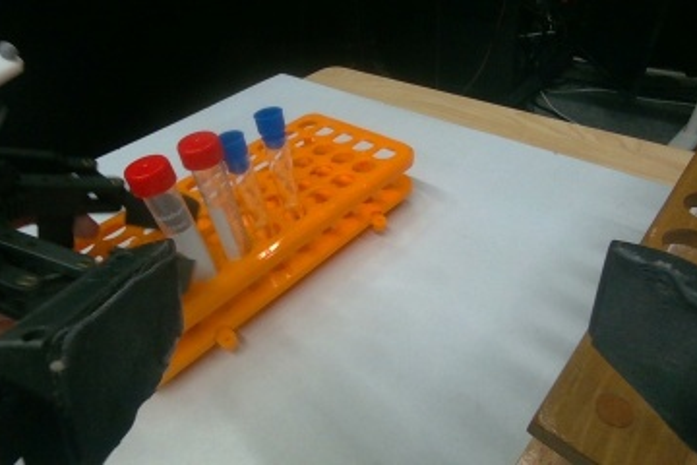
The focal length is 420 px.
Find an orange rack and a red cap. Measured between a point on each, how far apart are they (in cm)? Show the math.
Orange rack: at (353, 163), depth ≈ 31.3 cm
Red cap: at (150, 177), depth ≈ 18.5 cm
Gap in the image plane ≈ 9.7 cm
Depth gap = 31.3 − 18.5 = 12.8 cm
Total distance = √(gap in the image plane² + depth gap²) = √(9.7² + 12.8²) = 16.1 cm
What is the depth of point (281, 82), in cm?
58.5
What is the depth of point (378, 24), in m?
1.501
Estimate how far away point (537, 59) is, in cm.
168.3
